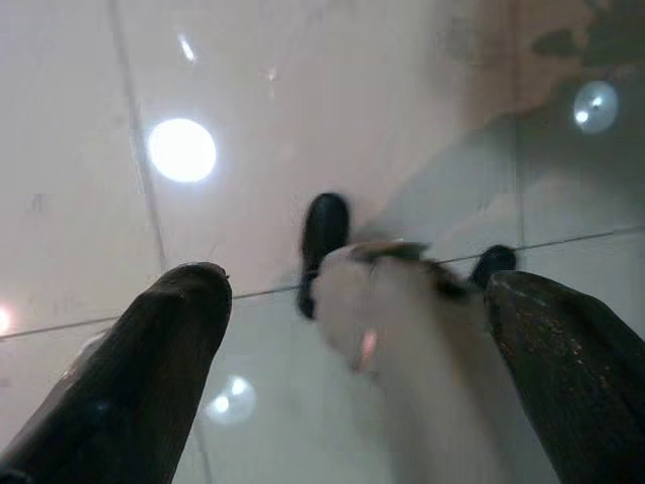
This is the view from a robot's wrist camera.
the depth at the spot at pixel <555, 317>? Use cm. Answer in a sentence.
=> The depth is 7.6 centimeters.
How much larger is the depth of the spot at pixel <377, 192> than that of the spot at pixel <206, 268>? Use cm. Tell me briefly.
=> Something like 51.1 centimeters.
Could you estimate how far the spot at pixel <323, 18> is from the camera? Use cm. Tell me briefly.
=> 54.3 centimeters.
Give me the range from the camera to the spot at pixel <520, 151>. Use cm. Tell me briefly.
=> Close to 61.9 centimeters.
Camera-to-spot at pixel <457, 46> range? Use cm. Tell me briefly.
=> 56.6 centimeters or so.
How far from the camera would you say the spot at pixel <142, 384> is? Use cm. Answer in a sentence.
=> The camera is 6.2 centimeters from the spot at pixel <142, 384>.
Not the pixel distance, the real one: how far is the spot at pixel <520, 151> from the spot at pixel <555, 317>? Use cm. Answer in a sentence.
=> I get 61.6 centimeters.
